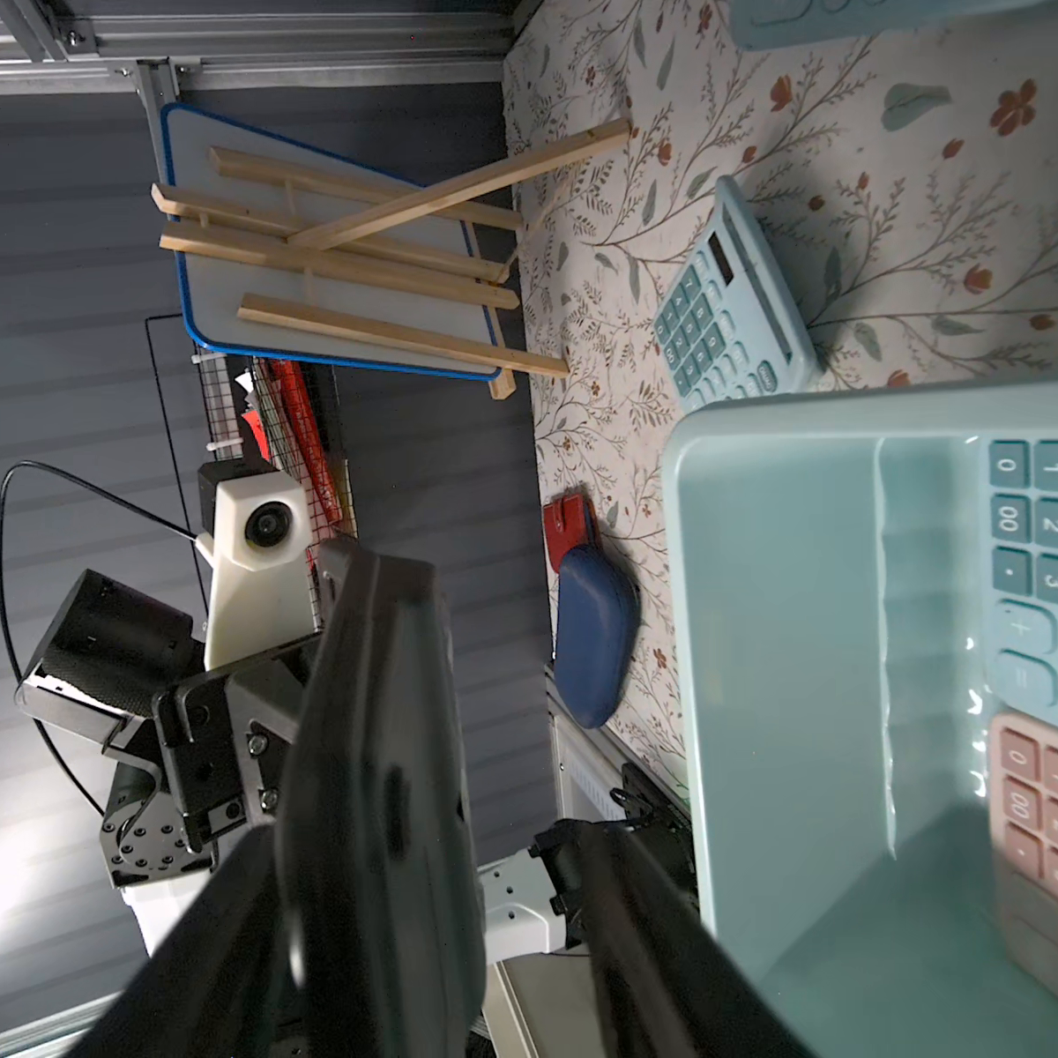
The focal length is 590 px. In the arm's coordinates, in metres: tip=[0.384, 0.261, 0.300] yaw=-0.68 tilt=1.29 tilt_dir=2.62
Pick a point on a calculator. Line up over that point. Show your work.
Calculator: pixel (735, 346)
Going straight down, the gripper lands: right of the image
Gap right in the image ≈ -0.248 m
Gap up in the image ≈ -0.033 m
Image right, in the arm's axes = (cos(yaw), sin(yaw)) = (cos(-0.68), sin(-0.68)) = (0.778, -0.629)
Image up, in the arm's axes = (-sin(yaw), cos(yaw)) = (0.629, 0.778)
Move = gap right · image right + gap up · image up = -0.248 · (0.778, -0.629) + (-0.033) · (0.629, 0.778) = (-0.214, 0.130) m
New position = tip + move = (0.384, 0.261) + (-0.214, 0.130) = (0.170, 0.391) m
Length of the move = √((-0.214)² + 0.130²) = 0.250 m
Lined up to begin with (within 0.02 m)? 0.250 ≥ 0.02, so no
